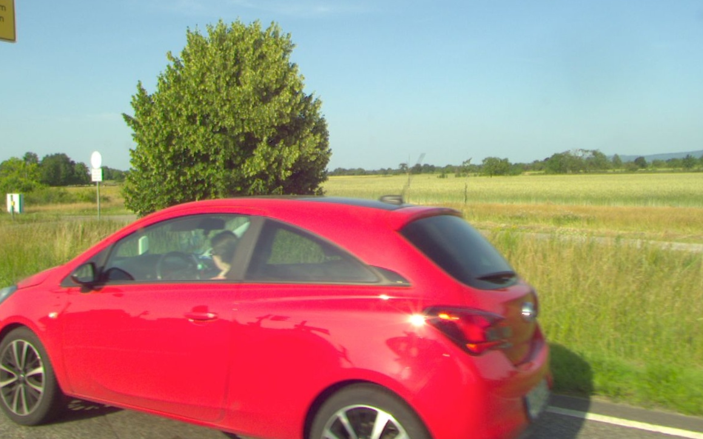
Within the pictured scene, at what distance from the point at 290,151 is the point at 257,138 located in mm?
1161

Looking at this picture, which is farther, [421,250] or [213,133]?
[213,133]

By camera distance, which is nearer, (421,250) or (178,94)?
(421,250)

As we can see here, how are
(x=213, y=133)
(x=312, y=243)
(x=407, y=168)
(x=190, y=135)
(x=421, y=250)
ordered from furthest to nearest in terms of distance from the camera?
(x=407, y=168) > (x=213, y=133) > (x=190, y=135) > (x=312, y=243) > (x=421, y=250)

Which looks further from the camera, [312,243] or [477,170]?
[477,170]

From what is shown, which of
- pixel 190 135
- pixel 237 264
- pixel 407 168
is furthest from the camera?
pixel 407 168

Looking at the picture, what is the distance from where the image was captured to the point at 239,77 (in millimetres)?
19290

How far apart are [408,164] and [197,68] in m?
17.4

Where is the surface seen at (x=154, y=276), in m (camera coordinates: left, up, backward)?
(1.35, -0.37, -4.05)

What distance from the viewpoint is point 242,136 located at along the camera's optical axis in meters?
18.4

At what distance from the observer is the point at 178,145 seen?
18.4 m

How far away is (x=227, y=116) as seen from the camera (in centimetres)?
1795

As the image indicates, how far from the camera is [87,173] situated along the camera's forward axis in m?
21.5

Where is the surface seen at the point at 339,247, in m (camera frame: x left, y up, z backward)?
(0.06, -0.13, -2.88)

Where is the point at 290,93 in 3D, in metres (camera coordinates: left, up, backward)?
(2.06, 4.07, -19.77)

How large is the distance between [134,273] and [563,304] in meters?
5.59

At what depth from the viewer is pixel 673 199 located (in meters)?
41.9

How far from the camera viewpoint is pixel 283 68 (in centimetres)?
1954

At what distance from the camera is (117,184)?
220ft

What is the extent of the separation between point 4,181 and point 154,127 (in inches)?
2672

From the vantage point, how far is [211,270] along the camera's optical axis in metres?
4.46

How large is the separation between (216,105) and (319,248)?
52.3ft

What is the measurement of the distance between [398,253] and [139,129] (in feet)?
59.5
